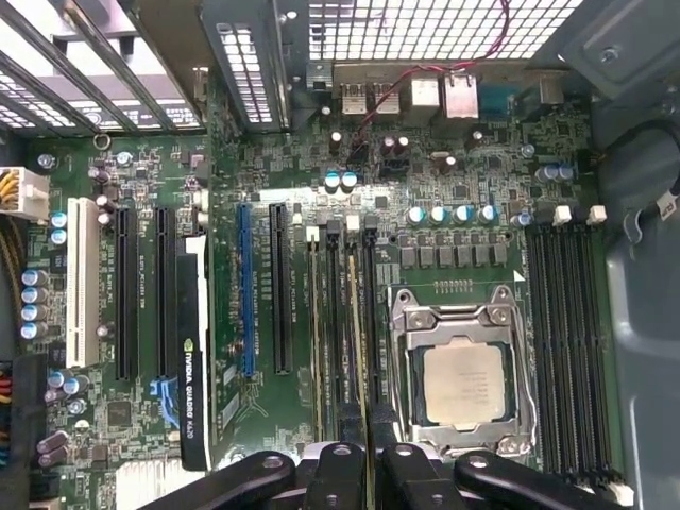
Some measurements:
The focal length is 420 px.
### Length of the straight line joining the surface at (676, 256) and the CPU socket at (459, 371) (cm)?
About 11.8 cm apart.

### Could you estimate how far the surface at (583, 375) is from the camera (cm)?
It's 23.2 cm away.

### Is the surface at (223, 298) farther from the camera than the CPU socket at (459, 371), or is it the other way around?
The CPU socket at (459, 371), it's more distant.

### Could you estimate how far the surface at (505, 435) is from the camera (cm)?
Around 22.4 cm.

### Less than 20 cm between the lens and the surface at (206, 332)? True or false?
true

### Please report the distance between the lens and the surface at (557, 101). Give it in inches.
Maybe 8.8 in.

